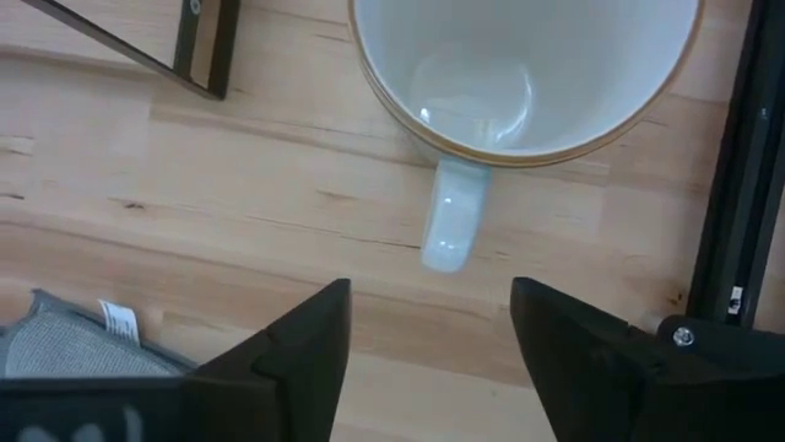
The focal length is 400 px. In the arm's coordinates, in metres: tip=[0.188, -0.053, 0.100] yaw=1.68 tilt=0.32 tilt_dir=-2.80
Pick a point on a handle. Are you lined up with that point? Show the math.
Handle: at (448, 227)
Going straight down, the gripper lands at: (430, 275)
Gap right in the image ≈ 0.006 m
Gap up in the image ≈ 0.015 m
Image right, in the arm's axes = (cos(yaw), sin(yaw)) = (cos(1.68), sin(1.68)) = (-0.109, 0.994)
Image up, in the arm's axes = (-sin(yaw), cos(yaw)) = (-0.994, -0.109)
Move = gap right × image right + gap up × image up = 0.006 × (-0.109, 0.994) + 0.015 × (-0.994, -0.109) = (-0.016, 0.004) m
New position = tip + move = (0.188, -0.053) + (-0.016, 0.004) = (0.172, -0.049) m
Distance to move = √((-0.016)² + 0.004²) = 0.016 m
Lined up (within 0.02 m)? 0.016 < 0.02, so yes
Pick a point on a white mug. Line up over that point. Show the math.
White mug: at (528, 74)
Going straight down, the gripper lands at: (430, 275)
Gap right in the image ≈ 0.054 m
Gap up in the image ≈ 0.095 m
Image right, in the arm's axes = (cos(yaw), sin(yaw)) = (cos(1.68), sin(1.68)) = (-0.109, 0.994)
Image up, in the arm's axes = (-sin(yaw), cos(yaw)) = (-0.994, -0.109)
Move = gap right × image right + gap up × image up = 0.054 × (-0.109, 0.994) + 0.095 × (-0.994, -0.109) = (-0.100, 0.043) m
New position = tip + move = (0.188, -0.053) + (-0.100, 0.043) = (0.088, -0.010) m
Distance to move = √((-0.100)² + 0.043²) = 0.109 m
Lined up before the move (within 0.02 m)? 0.109 ≥ 0.02, so no
